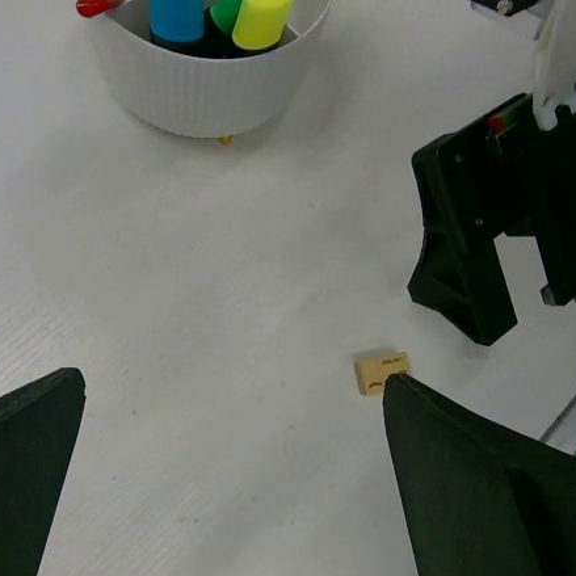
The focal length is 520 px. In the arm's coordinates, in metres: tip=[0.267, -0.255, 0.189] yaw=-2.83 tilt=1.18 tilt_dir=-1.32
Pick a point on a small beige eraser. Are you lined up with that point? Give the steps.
Small beige eraser: at (373, 370)
Where the gripper would land, going straight down: (196, 430)
Error right in the image ≈ 0.109 m
Error up in the image ≈ 0.038 m
Image right, in the arm's axes = (cos(yaw), sin(yaw)) = (cos(-2.83), sin(-2.83)) = (-0.952, -0.307)
Image up, in the arm's axes = (-sin(yaw), cos(yaw)) = (0.307, -0.952)
Move = error right × image right + error up × image up = 0.109 × (-0.952, -0.307) + 0.038 × (0.307, -0.952) = (-0.092, -0.070) m
New position = tip + move = (0.267, -0.255) + (-0.092, -0.070) = (0.175, -0.325) m
Length of the move = √((-0.092)² + (-0.070)²) = 0.116 m
Lined up (within 0.02 m)? 0.116 ≥ 0.02, so no
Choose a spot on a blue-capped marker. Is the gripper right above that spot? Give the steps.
Blue-capped marker: at (177, 20)
Where the gripper would land, going straight down: (196, 430)
Error right in the image ≈ -0.023 m
Error up in the image ≈ 0.183 m
Image right, in the arm's axes = (cos(yaw), sin(yaw)) = (cos(-2.83), sin(-2.83)) = (-0.952, -0.307)
Image up, in the arm's axes = (-sin(yaw), cos(yaw)) = (0.307, -0.952)
Move = error right × image right + error up × image up = -0.023 × (-0.952, -0.307) + 0.183 × (0.307, -0.952) = (0.078, -0.167) m
New position = tip + move = (0.267, -0.255) + (0.078, -0.167) = (0.345, -0.422) m
Length of the move = √(0.078² + (-0.167)²) = 0.184 m
Lined up (within 0.02 m)? 0.184 ≥ 0.02, so no
